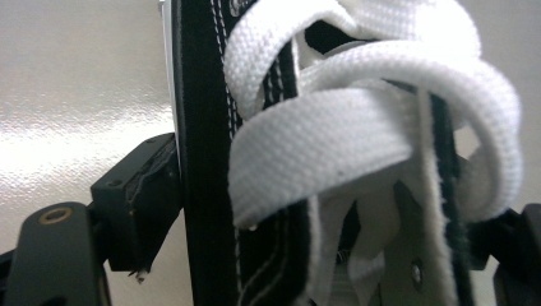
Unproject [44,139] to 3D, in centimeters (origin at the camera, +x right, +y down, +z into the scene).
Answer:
(-23.9, -1.4, 29.0)

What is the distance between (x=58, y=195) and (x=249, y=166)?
1.030 ft

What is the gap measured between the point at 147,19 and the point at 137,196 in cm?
33.1

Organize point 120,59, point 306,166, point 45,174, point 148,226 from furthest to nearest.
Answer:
point 120,59 > point 45,174 > point 148,226 > point 306,166

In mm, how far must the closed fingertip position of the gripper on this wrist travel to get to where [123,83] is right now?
282

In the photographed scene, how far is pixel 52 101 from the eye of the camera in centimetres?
29.7

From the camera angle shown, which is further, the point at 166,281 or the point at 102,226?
the point at 166,281

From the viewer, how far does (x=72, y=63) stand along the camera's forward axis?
30.6cm

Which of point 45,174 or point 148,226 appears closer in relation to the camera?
point 148,226

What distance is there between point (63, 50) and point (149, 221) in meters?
0.330

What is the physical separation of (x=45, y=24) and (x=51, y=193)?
18.6 centimetres

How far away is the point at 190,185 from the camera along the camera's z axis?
0.289ft

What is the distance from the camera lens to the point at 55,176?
0.942 feet

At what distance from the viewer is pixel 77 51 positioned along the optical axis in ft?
1.013

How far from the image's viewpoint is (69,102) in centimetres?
30.1

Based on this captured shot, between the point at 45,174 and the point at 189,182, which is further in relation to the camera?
the point at 45,174

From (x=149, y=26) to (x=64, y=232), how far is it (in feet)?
1.091

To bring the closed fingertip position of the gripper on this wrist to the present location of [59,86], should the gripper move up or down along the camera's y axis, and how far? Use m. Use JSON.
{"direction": "up", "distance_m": 0.069}

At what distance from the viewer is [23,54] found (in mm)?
297

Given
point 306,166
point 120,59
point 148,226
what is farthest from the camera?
point 120,59

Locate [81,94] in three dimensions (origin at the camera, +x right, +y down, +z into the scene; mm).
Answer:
(-210, -65, 304)

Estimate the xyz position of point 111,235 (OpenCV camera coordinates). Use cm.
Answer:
(-4.2, 2.1, 7.2)

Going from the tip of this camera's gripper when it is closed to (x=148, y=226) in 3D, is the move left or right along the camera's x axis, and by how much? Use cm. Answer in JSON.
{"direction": "left", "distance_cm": 3.9}

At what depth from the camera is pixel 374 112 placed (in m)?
0.057

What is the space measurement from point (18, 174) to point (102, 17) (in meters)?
0.194

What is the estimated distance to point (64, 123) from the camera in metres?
0.297

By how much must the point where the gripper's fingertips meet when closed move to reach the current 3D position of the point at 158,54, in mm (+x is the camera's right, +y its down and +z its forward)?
(-138, -114, 222)
